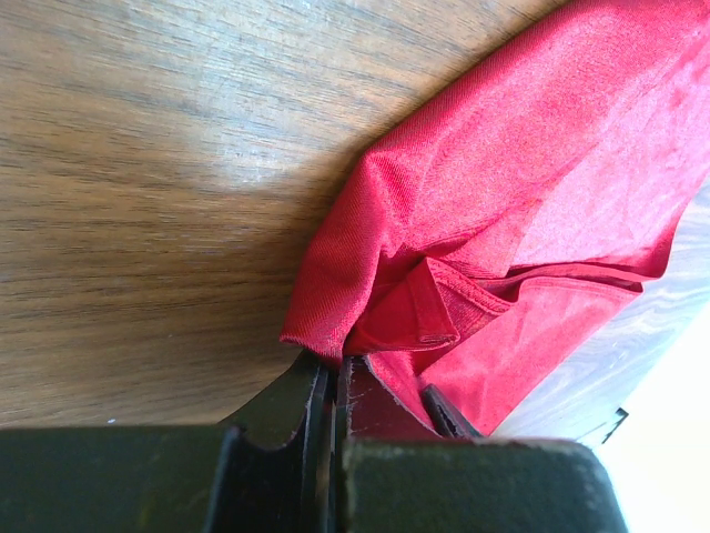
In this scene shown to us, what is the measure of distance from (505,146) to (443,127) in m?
0.035

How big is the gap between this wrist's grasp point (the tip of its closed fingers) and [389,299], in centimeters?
2.3

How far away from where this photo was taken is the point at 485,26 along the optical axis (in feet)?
0.407

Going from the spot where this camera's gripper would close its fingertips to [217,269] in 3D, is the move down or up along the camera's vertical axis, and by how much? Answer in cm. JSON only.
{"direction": "up", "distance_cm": 2.5}

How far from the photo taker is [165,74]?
0.289 feet

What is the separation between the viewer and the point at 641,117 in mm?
191

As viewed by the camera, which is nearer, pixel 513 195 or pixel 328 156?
pixel 328 156

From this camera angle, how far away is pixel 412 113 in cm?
12.8

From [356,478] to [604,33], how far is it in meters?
0.169

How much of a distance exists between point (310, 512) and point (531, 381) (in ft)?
0.858

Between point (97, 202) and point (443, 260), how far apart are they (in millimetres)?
115

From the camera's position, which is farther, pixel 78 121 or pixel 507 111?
pixel 507 111

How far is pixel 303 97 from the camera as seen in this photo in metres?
0.107

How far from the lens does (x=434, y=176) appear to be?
13.9 cm

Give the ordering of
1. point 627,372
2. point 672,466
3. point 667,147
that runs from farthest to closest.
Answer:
1. point 672,466
2. point 627,372
3. point 667,147

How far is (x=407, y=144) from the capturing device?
12.4 cm

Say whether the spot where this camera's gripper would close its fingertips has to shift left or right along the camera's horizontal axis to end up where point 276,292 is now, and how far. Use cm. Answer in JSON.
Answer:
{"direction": "left", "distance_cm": 1.9}

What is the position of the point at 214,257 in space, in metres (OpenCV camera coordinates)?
(-0.040, -0.004, 0.119)

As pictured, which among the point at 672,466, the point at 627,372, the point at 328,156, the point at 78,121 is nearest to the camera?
the point at 78,121

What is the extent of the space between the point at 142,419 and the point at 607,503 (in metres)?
0.141

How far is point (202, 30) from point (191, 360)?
0.093 metres

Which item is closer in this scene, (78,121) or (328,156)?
(78,121)

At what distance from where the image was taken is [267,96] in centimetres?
10.2

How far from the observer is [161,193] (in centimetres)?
10.1

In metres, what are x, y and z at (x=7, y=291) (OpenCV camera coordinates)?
(-0.078, 0.005, 0.094)

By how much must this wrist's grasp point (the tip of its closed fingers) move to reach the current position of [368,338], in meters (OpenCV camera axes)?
(0.010, -0.003, -0.014)

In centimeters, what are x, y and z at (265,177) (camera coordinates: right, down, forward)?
(-2.5, -2.4, 11.3)
